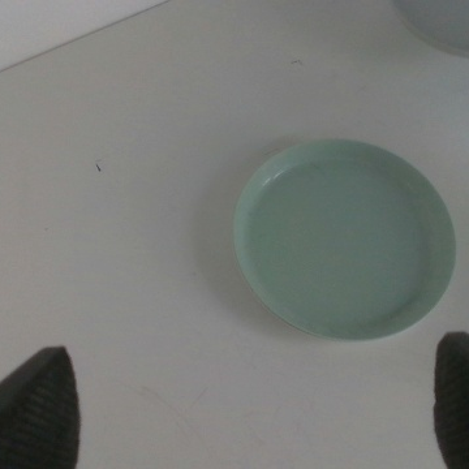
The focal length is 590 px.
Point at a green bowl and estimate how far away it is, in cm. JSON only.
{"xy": [343, 233], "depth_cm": 52.8}
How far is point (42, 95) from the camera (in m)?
0.578
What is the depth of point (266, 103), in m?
0.593
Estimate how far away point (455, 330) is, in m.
0.491
